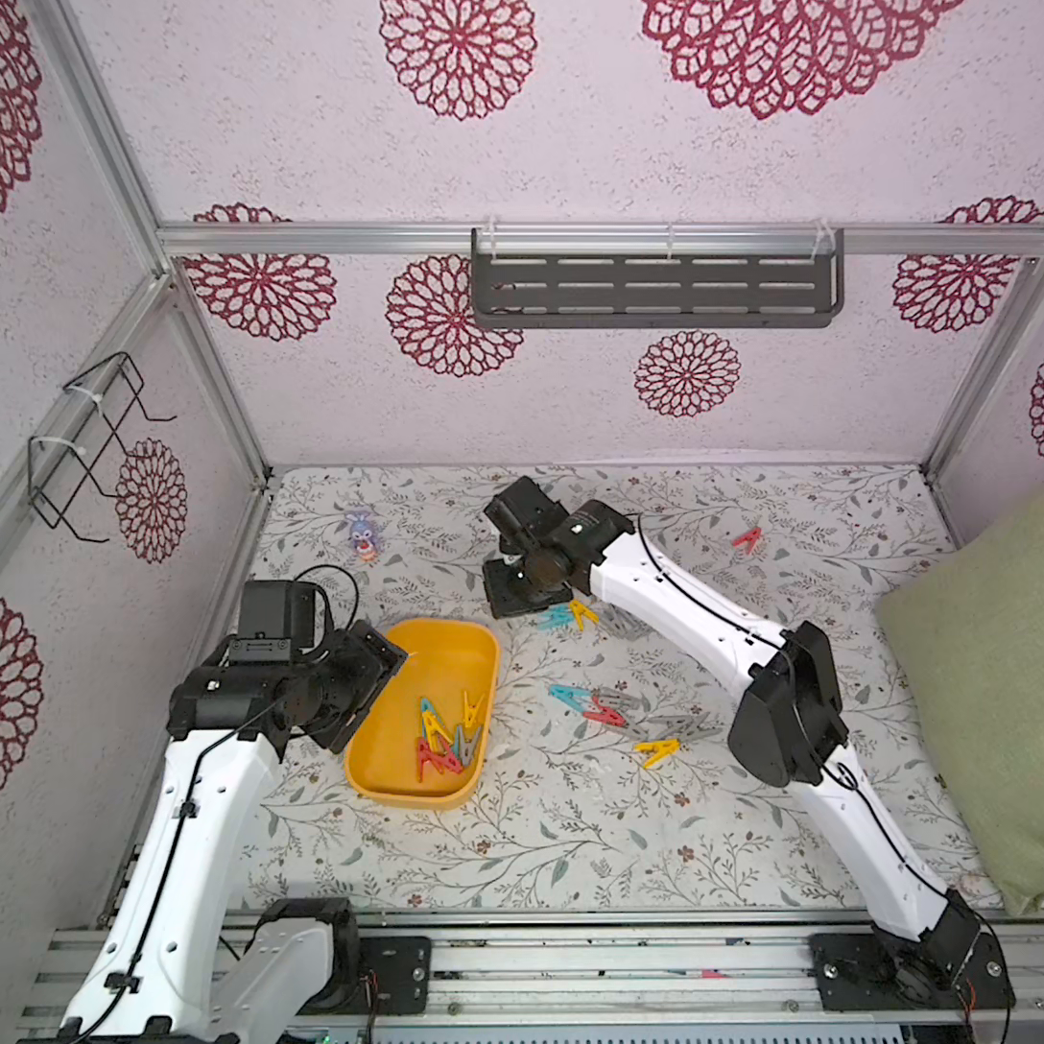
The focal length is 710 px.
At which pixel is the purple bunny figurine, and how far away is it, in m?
(362, 537), 1.099 m
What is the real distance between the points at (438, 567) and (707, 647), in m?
0.590
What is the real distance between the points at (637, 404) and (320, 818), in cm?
78.0
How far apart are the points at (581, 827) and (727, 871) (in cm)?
17.5
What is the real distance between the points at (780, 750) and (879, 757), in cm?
41.9
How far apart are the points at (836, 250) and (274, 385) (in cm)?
85.9
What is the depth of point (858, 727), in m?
0.938
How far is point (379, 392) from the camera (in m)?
1.162
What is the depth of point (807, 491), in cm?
121.1
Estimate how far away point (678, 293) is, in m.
0.953
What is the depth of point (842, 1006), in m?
0.736
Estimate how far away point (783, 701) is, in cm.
56.9
